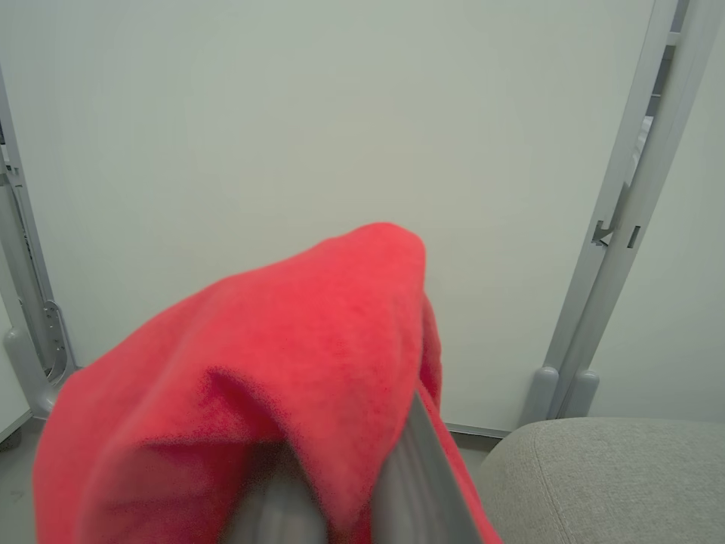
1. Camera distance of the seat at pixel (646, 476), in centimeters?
33.0 centimeters.
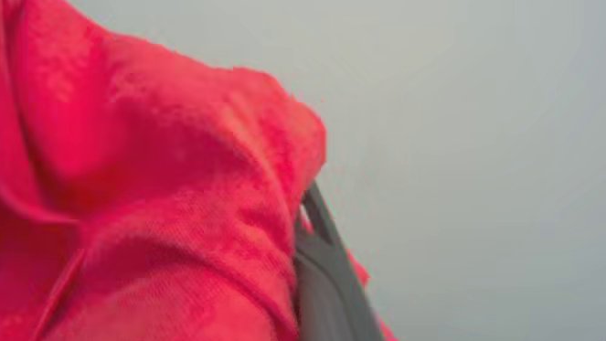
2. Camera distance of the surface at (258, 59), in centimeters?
58.0 centimeters.
